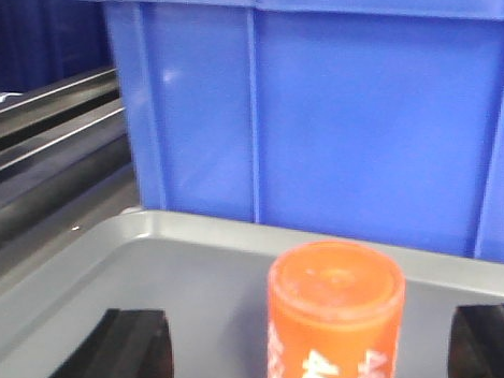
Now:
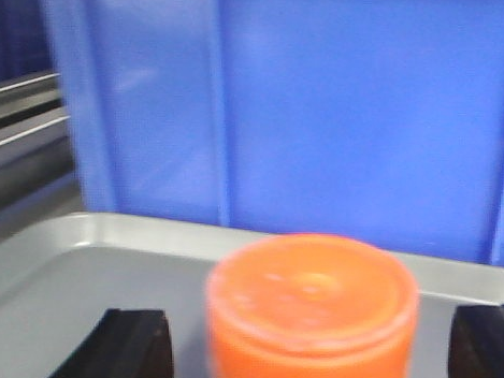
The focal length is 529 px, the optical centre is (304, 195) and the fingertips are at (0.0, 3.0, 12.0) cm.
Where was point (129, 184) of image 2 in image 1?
[179, 185]
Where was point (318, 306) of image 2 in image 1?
[340, 291]
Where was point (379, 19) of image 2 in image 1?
[382, 61]
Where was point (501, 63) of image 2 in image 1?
[480, 94]
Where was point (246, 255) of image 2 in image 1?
[291, 256]
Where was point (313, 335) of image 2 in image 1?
[338, 310]
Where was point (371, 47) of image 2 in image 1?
[376, 83]
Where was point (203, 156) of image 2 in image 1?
[240, 165]
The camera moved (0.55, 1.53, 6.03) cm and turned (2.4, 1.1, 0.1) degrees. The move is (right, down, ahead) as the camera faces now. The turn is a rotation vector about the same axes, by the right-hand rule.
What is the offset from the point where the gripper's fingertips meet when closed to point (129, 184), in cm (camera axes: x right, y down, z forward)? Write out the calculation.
In image 1: (179, 185)
Lens distortion: small
With the camera's turn undone = (179, 185) rotated by (-2.4, -1.1, -0.1) degrees = (168, 207)
Disparity in x = 168 − 129 = 39 px
Pixels from centre = 168 − 304 = -136 px
Depth = (focal length × move right − pixels from centre × move ahead) / disparity = (529 × 0.55 − (-136) × 6.03) / 39 = (290.95 − (-820.08)) / 39 = 1111.03 / 39 = 28.5 cm
Right of the camera = (x − centre x) × depth / focal length = (129 − 304) × 28.5 / 529 = -9.4 cm
Down from the camera = (y − centre y) × depth / focal length = (184 − 195) × 28.5 / 529 = -0.6 cm
From the fingertips = (right, down, depth) − fingertips = (-9.4, -0.6, 28.5) − (0.0, 3.0, 12.0) = (-9.4, -3.6, 16.5) cm
Between the fingers? no
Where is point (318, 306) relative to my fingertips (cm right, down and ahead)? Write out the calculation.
In image 1: (340, 291)
Lens distortion: small
With the camera's turn undone = (340, 291) rotated by (-2.4, -1.1, -0.1) degrees = (330, 314)
Disparity in x = 330 − 318 = 12 px
Pixels from centre = 330 − 304 = 26 px
Depth = (focal length × move right − pixels from centre × move ahead) / disparity = (529 × 0.55 − 26 × 6.03) / 12 = (290.95 − 156.78) / 12 = 134.17 / 12 = 11.2 cm
Right of the camera = (x − centre x) × depth / focal length = (318 − 304) × 11.2 / 529 = 0.3 cm
Down from the camera = (y − centre y) × depth / focal length = (306 − 195) × 11.2 / 529 = 2.4 cm
From the fingertips = (right, down, depth) − fingertips = (0.3, 2.4, 11.2) − (0.0, 3.0, 12.0) = (0.3, -0.6, -0.8) cm
Between the fingers? yes
